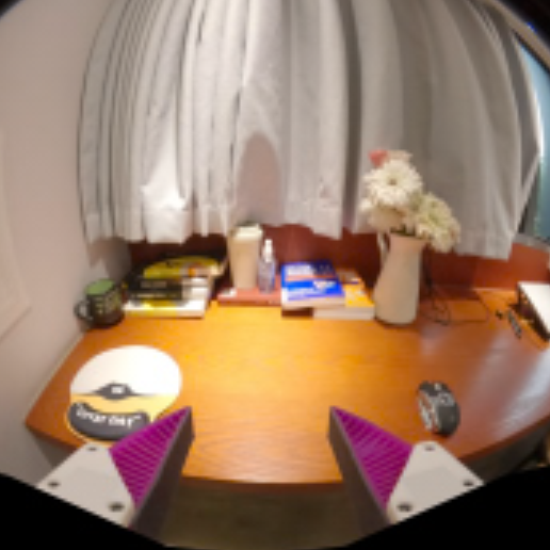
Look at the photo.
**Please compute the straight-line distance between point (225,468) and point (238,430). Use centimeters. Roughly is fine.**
7cm

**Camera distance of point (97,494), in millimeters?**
54mm

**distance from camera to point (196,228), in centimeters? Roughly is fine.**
60cm

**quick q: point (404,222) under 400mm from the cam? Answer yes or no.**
no

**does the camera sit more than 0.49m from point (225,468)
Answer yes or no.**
no

